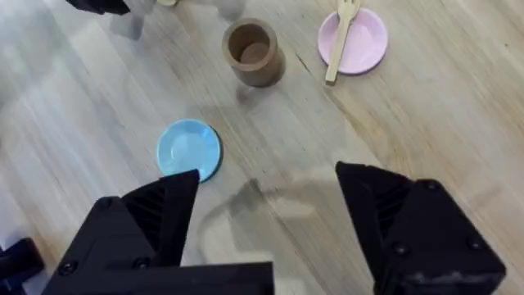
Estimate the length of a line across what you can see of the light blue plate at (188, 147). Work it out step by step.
Real size ≈ 8.2 cm
Edges: (157, 143), (222, 155)
Apparent size = sqrt((222 - 157)^2 + (155 - 143)^2) = 66 px
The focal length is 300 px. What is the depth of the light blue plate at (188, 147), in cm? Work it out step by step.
Depth = focal length * real size / apparent size = 300 * 8.2 / 66 = 37.3 cm
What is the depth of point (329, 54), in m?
0.35
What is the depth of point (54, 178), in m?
0.38
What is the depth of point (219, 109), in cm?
36.8
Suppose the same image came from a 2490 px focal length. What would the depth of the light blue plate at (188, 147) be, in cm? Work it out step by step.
Depth = focal length * real size / apparent size = 2490 * 8.2 / 66 = 309.4 cm
